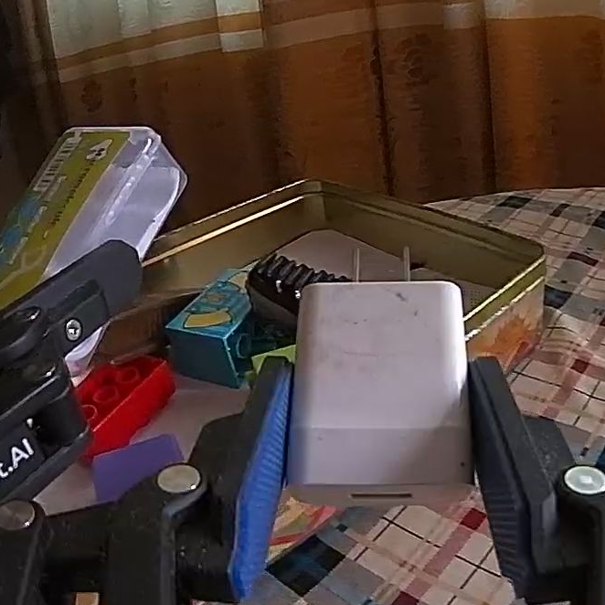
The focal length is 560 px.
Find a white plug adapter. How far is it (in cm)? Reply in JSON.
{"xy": [382, 403], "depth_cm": 10.7}
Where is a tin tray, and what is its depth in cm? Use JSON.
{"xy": [453, 238], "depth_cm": 33.1}
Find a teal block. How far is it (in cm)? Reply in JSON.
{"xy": [211, 334], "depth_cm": 25.6}
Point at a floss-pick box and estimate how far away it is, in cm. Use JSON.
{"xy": [79, 229], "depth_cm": 14.4}
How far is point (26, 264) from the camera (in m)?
0.142
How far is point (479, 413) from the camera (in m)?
0.102
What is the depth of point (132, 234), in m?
0.158
